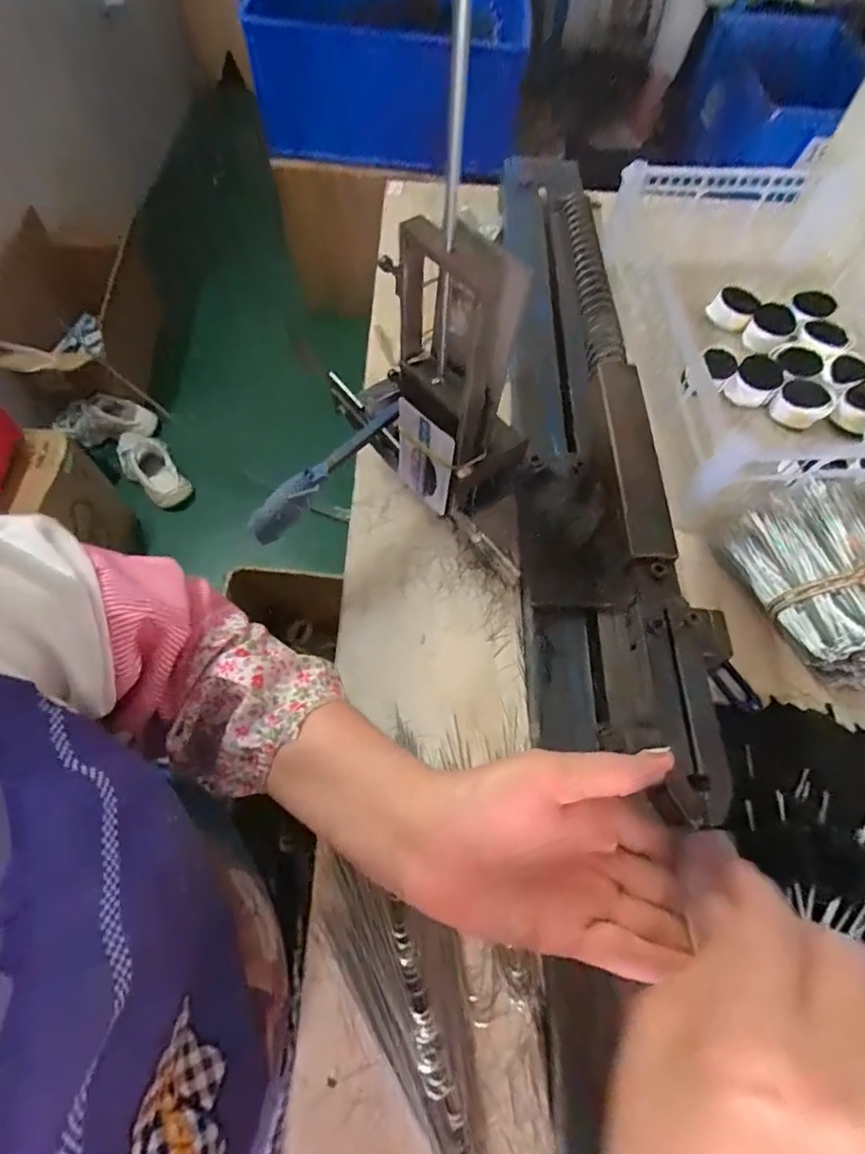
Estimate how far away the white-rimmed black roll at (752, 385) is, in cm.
58.1
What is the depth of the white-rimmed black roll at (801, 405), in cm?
56.9
